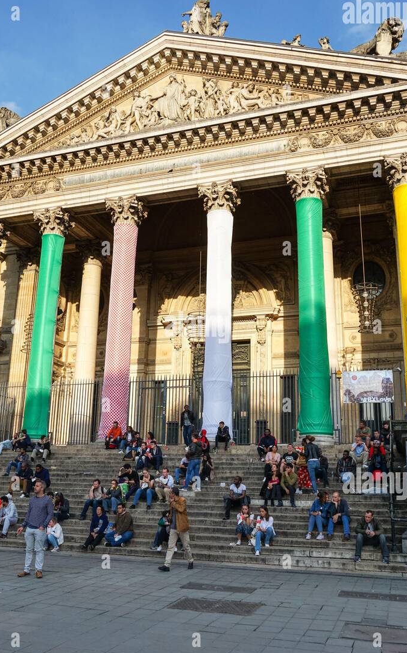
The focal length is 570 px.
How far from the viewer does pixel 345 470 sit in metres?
14.3

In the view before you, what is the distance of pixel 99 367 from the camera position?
2813cm

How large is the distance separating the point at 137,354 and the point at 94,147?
32.3 feet

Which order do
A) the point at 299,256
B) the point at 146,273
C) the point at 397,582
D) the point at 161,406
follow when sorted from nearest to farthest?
the point at 397,582 < the point at 299,256 < the point at 161,406 < the point at 146,273

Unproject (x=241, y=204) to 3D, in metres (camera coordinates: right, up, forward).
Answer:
(1.72, 5.52, 26.13)

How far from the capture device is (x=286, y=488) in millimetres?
13614

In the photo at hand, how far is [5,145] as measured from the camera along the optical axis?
80.3 feet

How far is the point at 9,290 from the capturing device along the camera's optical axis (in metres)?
29.0

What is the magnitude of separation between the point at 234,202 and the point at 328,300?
16.6ft

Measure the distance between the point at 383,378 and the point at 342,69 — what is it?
10.5m

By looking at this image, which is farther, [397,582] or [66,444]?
[66,444]

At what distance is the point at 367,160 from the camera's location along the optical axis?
1983 centimetres

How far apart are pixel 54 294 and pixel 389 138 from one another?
13.7 metres

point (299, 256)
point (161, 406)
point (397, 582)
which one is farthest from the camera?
point (161, 406)

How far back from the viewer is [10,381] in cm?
2556

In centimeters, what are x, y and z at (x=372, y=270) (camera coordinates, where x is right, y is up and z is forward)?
(743, 243, 2520)

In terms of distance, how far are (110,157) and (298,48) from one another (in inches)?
320

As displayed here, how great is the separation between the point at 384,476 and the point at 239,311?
14.5m

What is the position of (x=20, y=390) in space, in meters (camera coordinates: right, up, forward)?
(-8.11, -2.85, 24.97)

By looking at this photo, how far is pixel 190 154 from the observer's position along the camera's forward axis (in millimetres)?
22032

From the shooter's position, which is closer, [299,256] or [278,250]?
[299,256]

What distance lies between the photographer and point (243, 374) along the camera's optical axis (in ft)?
83.8

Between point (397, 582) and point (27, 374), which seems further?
point (27, 374)
